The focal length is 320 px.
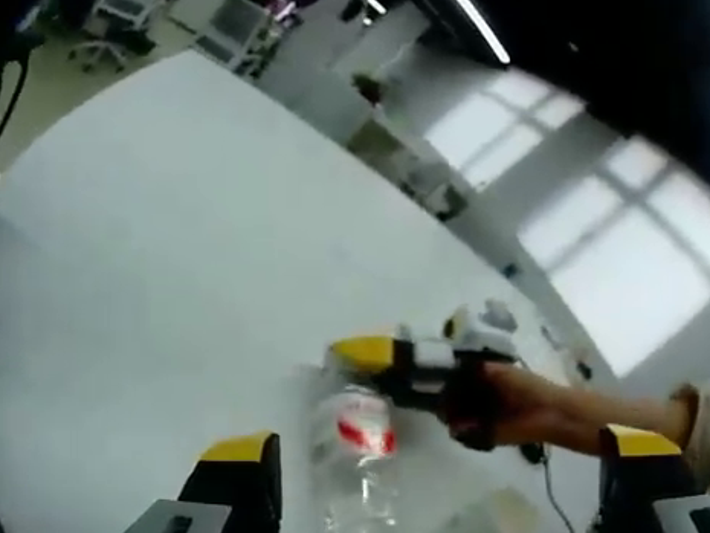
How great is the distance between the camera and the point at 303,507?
0.589 ft

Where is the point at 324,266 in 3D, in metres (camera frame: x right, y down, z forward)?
(-0.042, 0.000, 0.442)

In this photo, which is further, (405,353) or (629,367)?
(629,367)

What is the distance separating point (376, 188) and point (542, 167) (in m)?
2.717

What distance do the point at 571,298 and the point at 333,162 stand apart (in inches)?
92.10

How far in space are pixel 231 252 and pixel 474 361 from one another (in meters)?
0.268

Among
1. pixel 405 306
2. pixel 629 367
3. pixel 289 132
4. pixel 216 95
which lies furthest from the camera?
pixel 629 367

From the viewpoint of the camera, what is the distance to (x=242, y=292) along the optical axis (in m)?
0.301

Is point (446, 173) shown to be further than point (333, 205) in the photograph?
Yes

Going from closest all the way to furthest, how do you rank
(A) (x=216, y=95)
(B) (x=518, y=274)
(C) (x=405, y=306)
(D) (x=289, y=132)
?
1. (C) (x=405, y=306)
2. (A) (x=216, y=95)
3. (D) (x=289, y=132)
4. (B) (x=518, y=274)

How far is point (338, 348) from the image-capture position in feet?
0.870

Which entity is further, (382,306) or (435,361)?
(382,306)

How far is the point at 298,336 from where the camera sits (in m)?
0.313

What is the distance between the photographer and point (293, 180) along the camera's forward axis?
1.863 feet

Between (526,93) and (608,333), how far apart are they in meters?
3.116

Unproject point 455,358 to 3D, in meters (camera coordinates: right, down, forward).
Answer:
(0.087, 0.081, 0.268)

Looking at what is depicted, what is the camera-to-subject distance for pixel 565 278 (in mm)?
2303

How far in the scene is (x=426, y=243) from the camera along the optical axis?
0.920 m

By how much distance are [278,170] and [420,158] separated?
291.7 centimetres

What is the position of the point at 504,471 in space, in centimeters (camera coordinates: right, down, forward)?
(19.8, 29.0, 35.6)

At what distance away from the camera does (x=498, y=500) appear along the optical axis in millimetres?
185

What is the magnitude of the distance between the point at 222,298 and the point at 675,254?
2.914 meters

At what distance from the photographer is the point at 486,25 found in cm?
304.0
